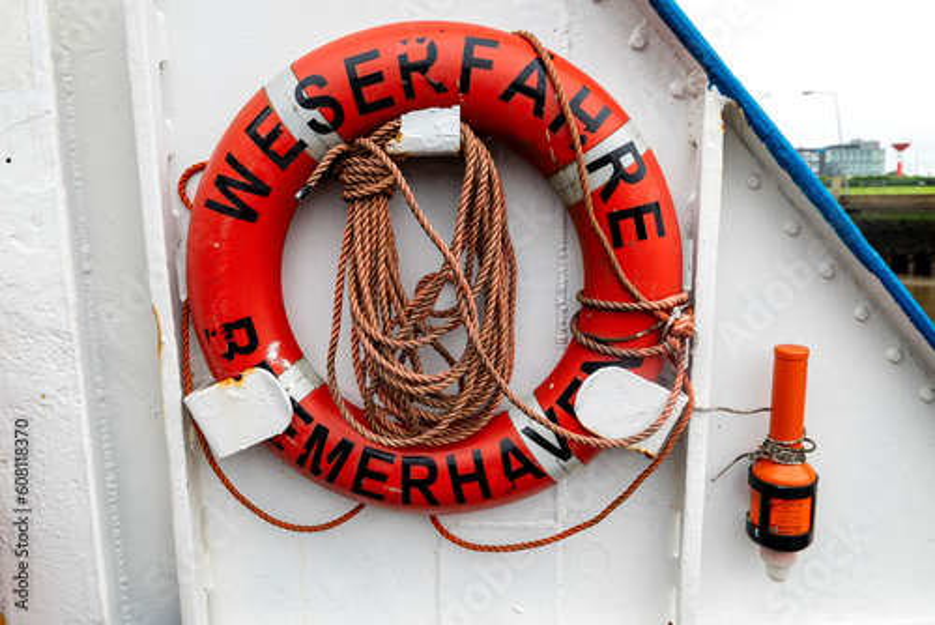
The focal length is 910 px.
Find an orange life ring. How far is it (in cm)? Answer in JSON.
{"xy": [352, 113], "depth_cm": 130.0}
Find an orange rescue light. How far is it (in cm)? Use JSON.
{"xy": [784, 470], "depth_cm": 138.9}
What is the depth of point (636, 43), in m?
1.378
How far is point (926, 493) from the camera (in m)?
1.505
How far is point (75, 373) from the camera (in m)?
1.380
